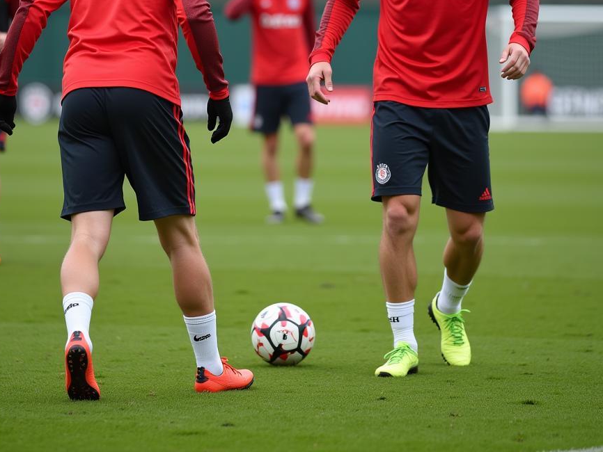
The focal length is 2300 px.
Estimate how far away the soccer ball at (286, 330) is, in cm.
1101.6
